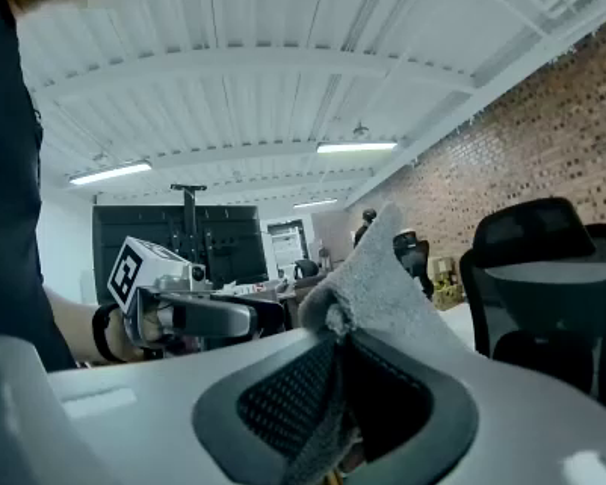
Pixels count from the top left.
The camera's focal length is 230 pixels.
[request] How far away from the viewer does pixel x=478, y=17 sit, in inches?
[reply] 40 inches
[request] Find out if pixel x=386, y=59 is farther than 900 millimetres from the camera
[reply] Yes
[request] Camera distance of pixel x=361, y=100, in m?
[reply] 2.35 metres
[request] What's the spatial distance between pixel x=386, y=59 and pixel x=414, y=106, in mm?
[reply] 1108 millimetres
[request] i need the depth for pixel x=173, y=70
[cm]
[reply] 140 centimetres
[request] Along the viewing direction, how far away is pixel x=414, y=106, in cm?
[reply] 251 centimetres
